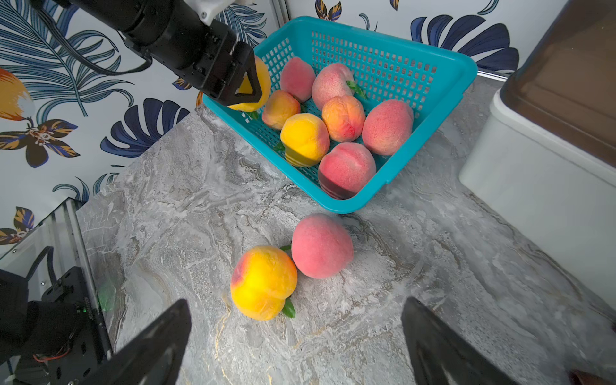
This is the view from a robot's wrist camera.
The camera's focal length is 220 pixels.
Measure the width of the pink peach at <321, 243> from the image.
0.072 m

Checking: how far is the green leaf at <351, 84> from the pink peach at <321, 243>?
0.278 m

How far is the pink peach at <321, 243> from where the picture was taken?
0.245 m

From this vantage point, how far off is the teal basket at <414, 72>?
0.324 m

